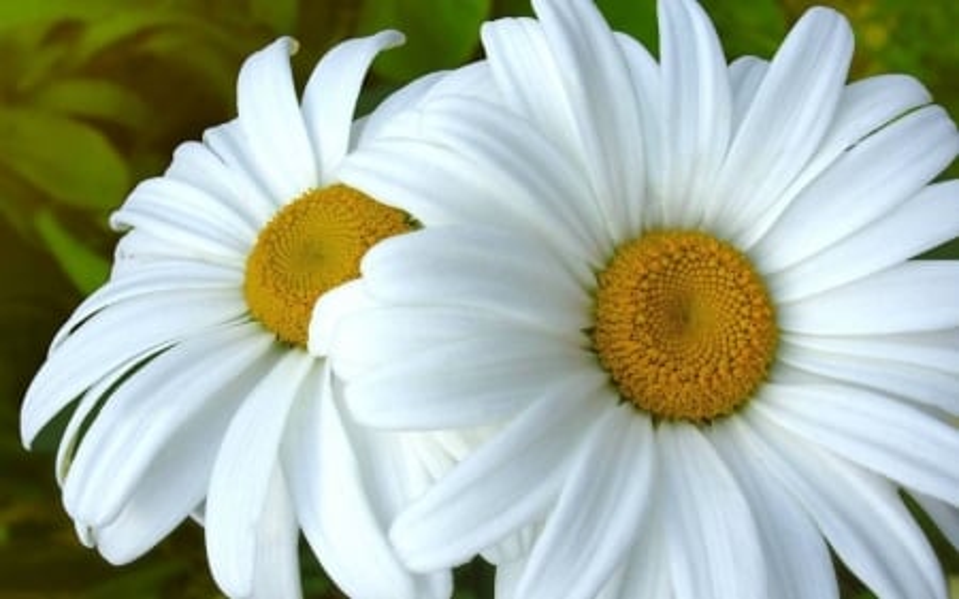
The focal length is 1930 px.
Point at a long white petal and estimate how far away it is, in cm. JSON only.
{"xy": [252, 470], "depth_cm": 22.4}
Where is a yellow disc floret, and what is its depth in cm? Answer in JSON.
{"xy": [683, 325], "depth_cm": 23.2}
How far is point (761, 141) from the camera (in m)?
0.234
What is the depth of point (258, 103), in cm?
26.7
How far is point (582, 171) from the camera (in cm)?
22.8
